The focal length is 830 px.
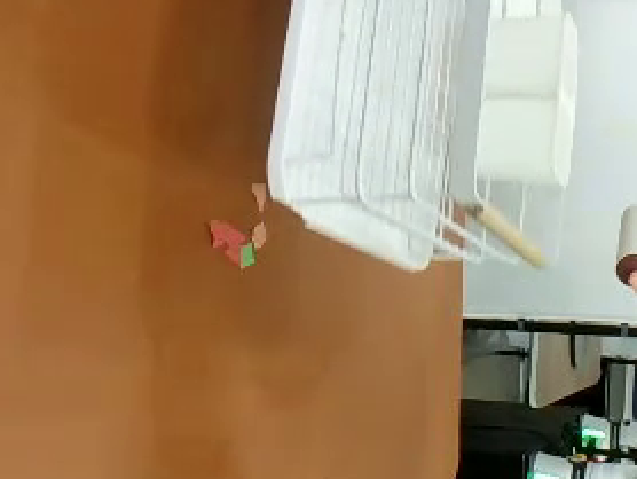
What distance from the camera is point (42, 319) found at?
48.8 cm

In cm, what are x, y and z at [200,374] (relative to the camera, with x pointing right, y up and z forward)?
(-9.3, -10.3, 63.8)

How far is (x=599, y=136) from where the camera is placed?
1.645m

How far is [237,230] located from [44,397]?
0.821 ft

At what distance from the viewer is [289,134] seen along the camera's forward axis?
1.704ft

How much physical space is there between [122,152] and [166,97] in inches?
2.56

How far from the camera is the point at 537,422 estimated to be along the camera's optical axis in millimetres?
1957

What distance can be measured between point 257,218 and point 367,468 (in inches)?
14.40

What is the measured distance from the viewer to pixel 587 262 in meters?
1.660

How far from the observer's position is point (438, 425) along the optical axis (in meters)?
1.160

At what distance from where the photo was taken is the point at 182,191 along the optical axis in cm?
62.0

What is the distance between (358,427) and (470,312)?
93.1cm

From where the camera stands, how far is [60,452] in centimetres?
49.5

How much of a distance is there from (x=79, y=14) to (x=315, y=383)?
1.451 ft

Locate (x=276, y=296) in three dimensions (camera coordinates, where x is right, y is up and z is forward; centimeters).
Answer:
(-3.8, -5.1, 74.4)

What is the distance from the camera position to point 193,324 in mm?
633

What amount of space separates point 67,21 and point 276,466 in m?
0.432

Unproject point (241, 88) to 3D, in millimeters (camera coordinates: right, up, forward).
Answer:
(-66, 128, 694)
